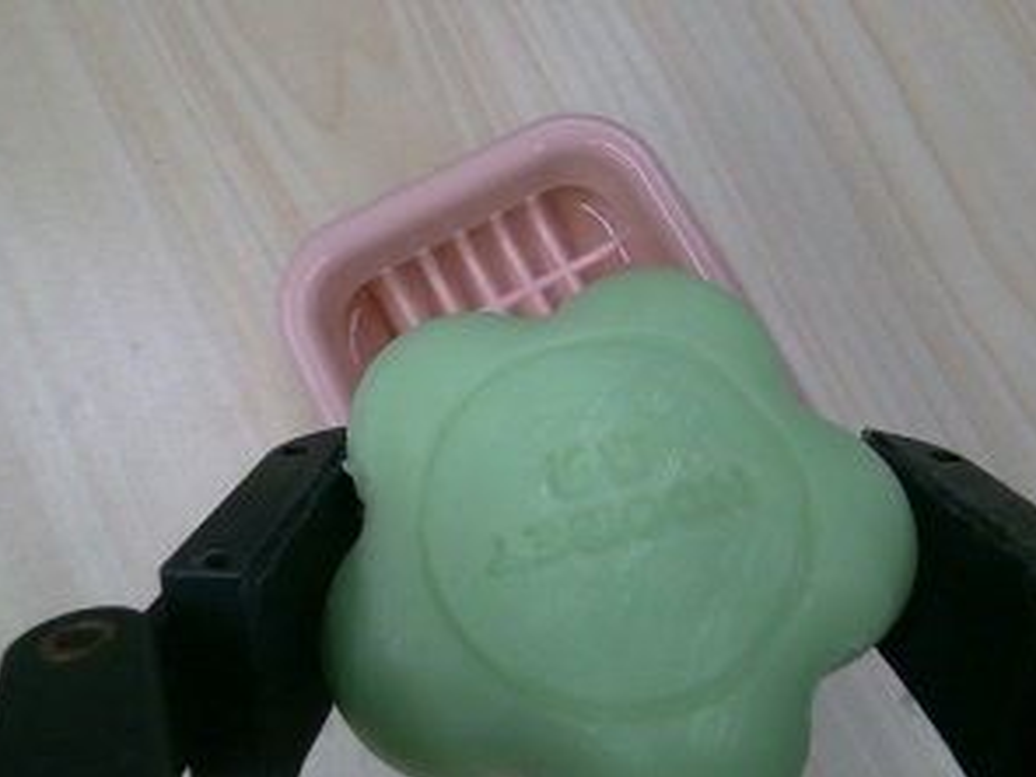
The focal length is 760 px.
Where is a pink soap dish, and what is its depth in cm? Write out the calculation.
Location: (554, 211)
Endpoints: (284, 324), (675, 192)
Apparent size = sqrt((675 - 284)**2 + (324 - 192)**2) = 413 px
Actual size ~ 8.3 cm
Depth = focal length * actual size / apparent size = 760 * 8.3 / 413 = 15.3 cm
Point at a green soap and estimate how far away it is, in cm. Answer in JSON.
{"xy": [631, 558], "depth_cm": 6.9}
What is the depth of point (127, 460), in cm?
17.8
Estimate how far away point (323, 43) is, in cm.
19.2
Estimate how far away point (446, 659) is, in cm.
7.1
